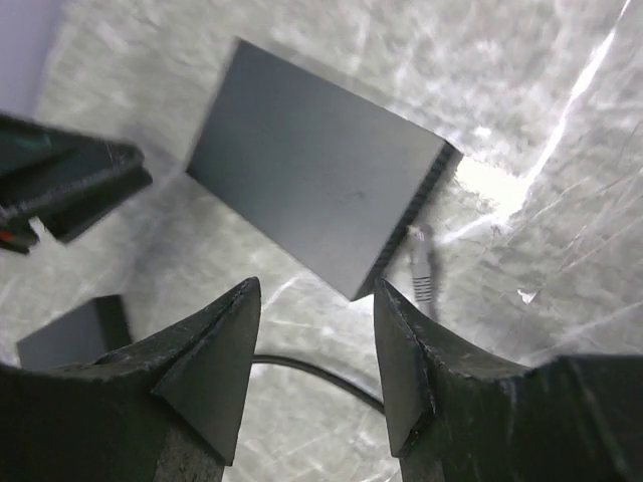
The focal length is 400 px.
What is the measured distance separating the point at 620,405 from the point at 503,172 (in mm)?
191

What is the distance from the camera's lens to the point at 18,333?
18.24 inches

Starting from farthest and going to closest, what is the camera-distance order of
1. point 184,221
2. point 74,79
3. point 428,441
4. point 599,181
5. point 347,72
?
1. point 74,79
2. point 184,221
3. point 347,72
4. point 599,181
5. point 428,441

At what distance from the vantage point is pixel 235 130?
25.9cm

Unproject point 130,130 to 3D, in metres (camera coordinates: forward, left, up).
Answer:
(0.354, 0.179, 0.098)

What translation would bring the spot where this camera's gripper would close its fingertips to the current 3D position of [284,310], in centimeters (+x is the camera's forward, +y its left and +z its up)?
(12.4, 2.5, -3.1)

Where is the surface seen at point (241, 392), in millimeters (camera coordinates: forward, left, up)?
(118, 26, -46)

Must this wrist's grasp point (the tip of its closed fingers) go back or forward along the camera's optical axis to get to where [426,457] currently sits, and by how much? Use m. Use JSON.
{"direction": "back", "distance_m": 0.078}

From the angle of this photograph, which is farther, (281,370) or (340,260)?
(281,370)

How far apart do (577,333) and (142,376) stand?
0.198 metres

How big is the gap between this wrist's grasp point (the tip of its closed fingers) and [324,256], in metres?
0.079

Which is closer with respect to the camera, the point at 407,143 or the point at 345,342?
the point at 407,143

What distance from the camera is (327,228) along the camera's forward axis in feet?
0.742

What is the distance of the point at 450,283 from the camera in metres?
0.218

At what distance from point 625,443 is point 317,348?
240mm

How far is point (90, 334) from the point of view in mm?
345

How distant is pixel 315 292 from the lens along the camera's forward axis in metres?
0.260

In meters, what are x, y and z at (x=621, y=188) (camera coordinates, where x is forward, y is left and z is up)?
(0.179, -0.134, 0.023)

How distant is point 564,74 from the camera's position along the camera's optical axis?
0.622 feet

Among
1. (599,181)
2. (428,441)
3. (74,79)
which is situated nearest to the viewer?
(428,441)

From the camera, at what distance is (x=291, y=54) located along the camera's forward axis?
267mm

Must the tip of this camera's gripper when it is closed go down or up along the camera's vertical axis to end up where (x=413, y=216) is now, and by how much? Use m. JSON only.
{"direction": "up", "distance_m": 0.031}

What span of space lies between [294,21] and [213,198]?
13.9 cm

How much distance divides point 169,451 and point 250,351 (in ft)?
0.200

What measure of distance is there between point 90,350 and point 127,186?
15.9cm

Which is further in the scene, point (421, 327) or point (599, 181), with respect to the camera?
point (599, 181)

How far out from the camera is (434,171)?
0.674 feet
